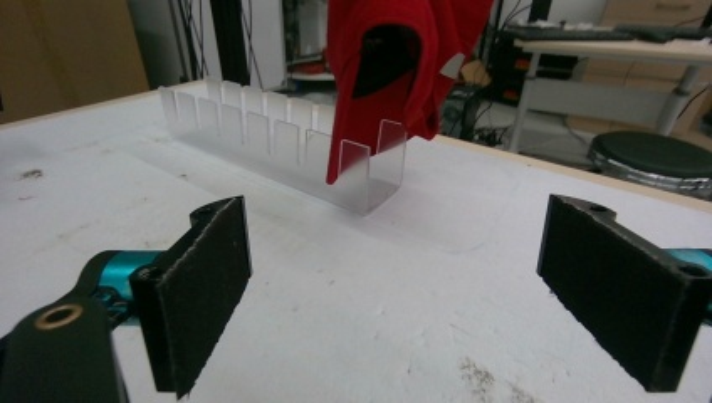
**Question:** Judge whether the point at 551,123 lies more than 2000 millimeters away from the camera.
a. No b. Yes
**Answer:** b. Yes

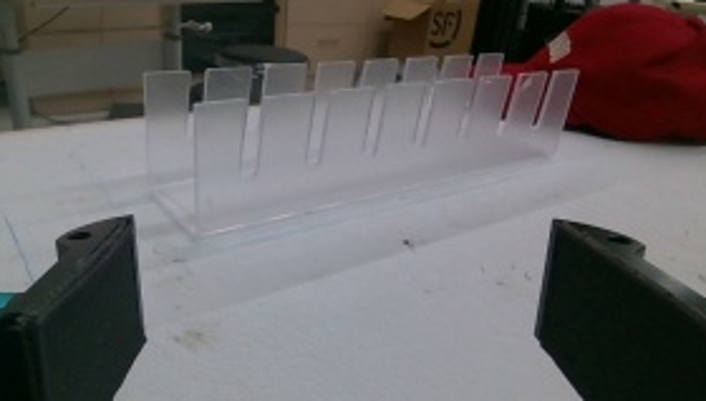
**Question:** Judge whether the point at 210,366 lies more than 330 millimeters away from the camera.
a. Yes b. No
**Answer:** b. No

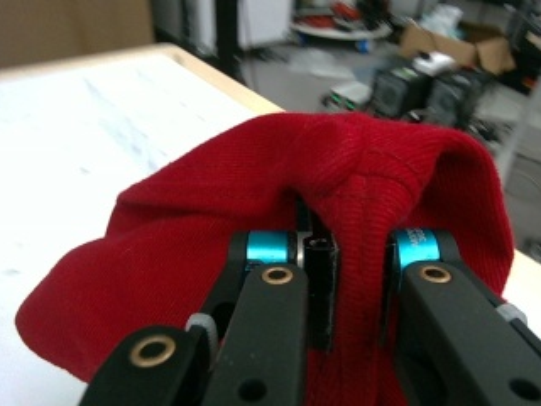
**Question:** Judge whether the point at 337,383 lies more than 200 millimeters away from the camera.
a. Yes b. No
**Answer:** b. No

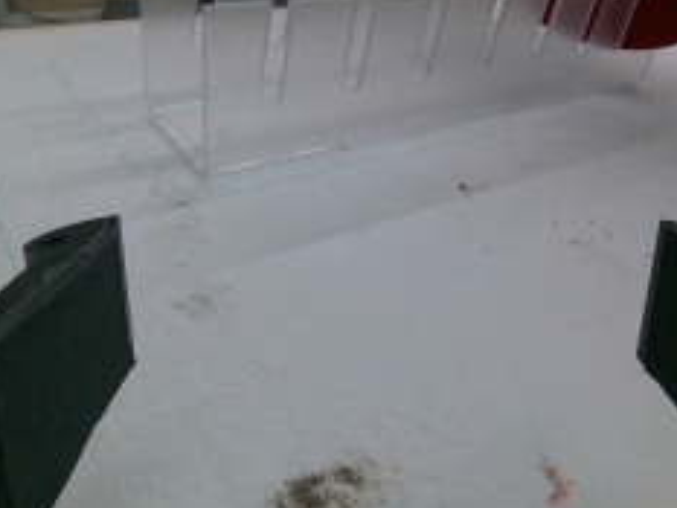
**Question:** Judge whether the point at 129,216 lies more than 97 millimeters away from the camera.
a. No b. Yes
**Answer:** b. Yes

